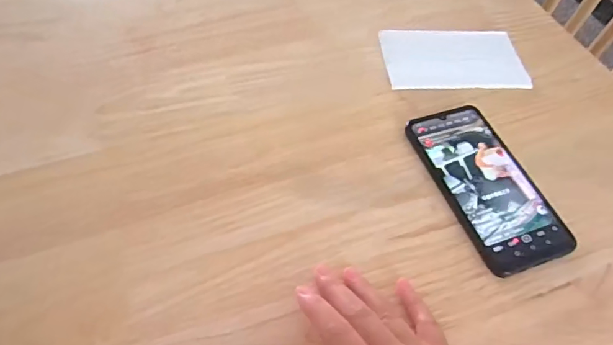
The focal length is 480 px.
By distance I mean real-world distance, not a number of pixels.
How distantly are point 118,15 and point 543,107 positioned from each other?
0.437 m

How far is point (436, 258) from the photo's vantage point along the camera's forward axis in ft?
1.176

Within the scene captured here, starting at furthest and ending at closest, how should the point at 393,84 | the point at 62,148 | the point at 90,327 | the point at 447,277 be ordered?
the point at 393,84 → the point at 62,148 → the point at 447,277 → the point at 90,327

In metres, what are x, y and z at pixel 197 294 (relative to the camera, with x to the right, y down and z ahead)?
(-0.076, 0.086, 0.336)

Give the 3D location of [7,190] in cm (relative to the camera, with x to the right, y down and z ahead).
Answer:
(-23.1, 1.4, 37.1)

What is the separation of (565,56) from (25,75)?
538 mm

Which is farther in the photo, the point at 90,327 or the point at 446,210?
the point at 446,210

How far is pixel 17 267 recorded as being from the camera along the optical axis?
13.24 inches

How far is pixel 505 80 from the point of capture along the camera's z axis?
46.9cm

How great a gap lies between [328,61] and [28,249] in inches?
12.20

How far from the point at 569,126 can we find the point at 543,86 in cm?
5.1

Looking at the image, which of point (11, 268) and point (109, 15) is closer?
point (11, 268)

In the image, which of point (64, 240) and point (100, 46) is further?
point (100, 46)

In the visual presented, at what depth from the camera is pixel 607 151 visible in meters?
0.428

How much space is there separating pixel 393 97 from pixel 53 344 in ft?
1.097

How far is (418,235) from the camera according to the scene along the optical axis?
369 millimetres

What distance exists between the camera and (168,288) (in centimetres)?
33.8

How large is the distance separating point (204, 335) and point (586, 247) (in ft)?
0.961

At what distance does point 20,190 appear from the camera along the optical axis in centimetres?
37.0

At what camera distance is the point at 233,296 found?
0.335m

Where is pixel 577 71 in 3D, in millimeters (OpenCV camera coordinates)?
(281, -105, 493)

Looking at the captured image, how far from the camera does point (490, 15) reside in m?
0.533

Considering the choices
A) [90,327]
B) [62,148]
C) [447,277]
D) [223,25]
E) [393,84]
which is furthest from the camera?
[223,25]
